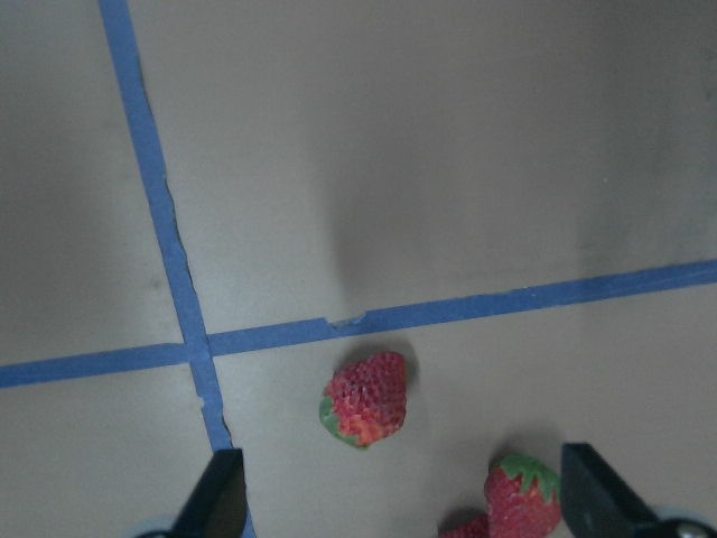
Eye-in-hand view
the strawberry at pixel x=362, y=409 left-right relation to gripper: Left
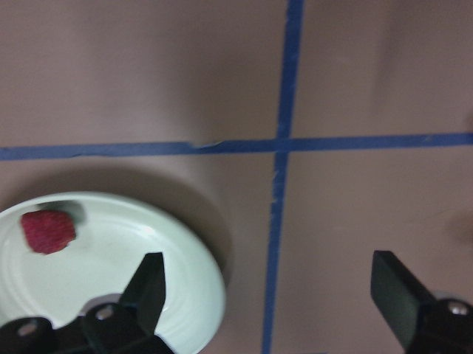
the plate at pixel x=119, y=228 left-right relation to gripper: Left
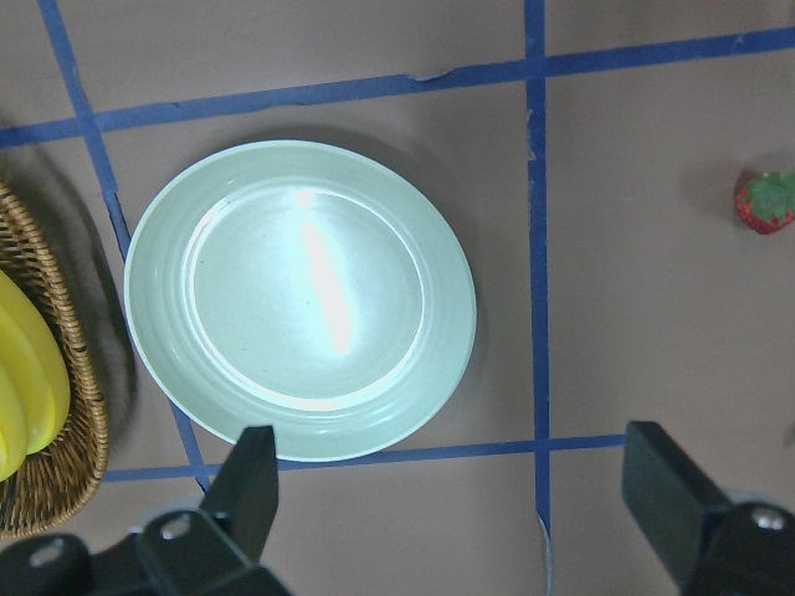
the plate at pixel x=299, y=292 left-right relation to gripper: Left
